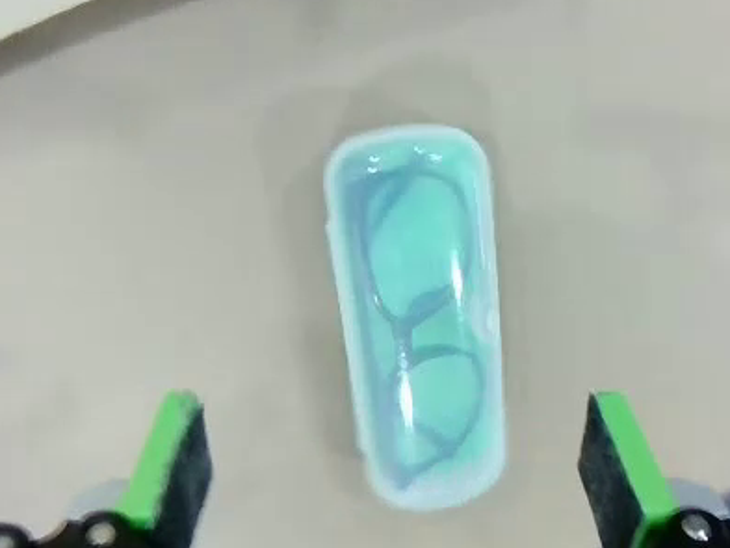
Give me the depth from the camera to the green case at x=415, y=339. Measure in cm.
25.5
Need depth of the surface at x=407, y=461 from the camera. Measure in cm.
27.3
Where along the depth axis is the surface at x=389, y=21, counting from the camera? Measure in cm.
23.7
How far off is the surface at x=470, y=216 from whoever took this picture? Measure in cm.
24.7
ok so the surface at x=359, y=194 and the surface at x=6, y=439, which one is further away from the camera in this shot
surface at x=6, y=439
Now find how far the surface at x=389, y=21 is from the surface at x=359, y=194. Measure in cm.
6.6
